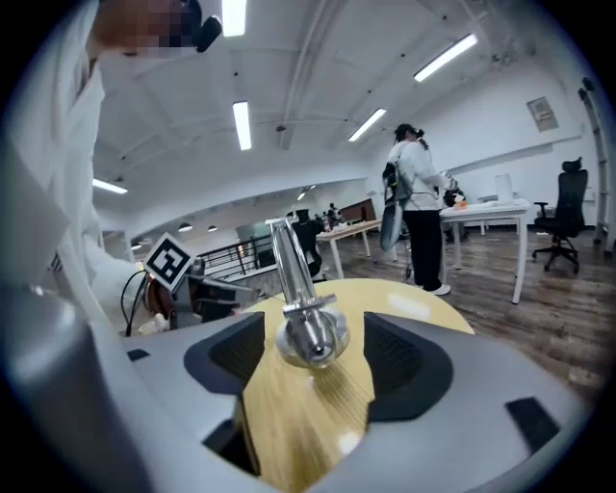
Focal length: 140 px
Question: Could you estimate how far point (352, 350) is from the camera?
Answer: 0.21 m

Question: Figure out whether point (261, 170) or point (336, 276) is nearer the camera.
Answer: Point (336, 276)

Question: Estimate the distance from the camera to point (297, 272).
Answer: 0.25 m

Question: closer one? point (393, 123) / point (263, 123)
Answer: Point (263, 123)

Question: What is the depth value of point (369, 214)?
Answer: 5.56 m

Question: dist point (352, 350) to point (336, 276)?
Answer: 2.26 m

Question: How far apart, point to point, are point (297, 272) and point (393, 123)?
Answer: 5.03 m

Question: Please compute the straight-line distance between point (261, 170) and point (369, 214).
Answer: 4.28 m

